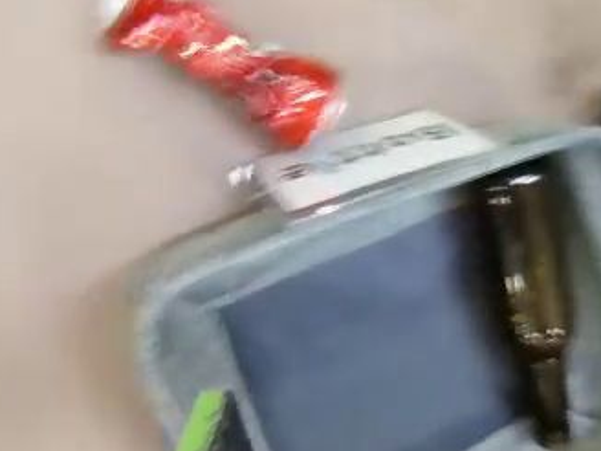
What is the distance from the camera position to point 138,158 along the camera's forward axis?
1.139ft

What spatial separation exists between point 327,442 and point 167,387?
5.30 inches

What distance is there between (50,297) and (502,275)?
0.845 feet

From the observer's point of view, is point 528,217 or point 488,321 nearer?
point 528,217

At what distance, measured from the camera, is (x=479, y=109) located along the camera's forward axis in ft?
1.33

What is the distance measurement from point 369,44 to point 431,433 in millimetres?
245

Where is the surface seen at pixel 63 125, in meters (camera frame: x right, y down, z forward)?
(-0.126, -0.051, 0.334)

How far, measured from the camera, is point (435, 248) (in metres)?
0.40

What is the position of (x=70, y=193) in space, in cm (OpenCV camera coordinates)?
(-12.2, -1.6, 33.7)

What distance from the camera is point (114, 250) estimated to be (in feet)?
1.14

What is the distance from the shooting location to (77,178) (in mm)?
338

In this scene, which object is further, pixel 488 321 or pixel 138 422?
pixel 488 321

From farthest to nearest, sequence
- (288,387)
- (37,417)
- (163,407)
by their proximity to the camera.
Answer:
(288,387) > (37,417) > (163,407)

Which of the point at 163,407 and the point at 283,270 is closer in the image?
the point at 163,407

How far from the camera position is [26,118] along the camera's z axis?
1.075 feet

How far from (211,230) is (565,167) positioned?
0.695 feet

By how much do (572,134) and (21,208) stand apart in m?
0.30

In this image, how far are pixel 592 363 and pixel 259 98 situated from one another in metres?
0.29

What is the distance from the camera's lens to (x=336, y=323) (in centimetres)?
38.0

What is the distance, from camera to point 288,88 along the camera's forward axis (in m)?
0.32

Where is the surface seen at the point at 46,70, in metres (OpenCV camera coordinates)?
(-0.136, -0.080, 0.329)

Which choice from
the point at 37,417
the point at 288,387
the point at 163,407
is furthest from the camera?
the point at 288,387

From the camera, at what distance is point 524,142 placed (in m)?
0.33
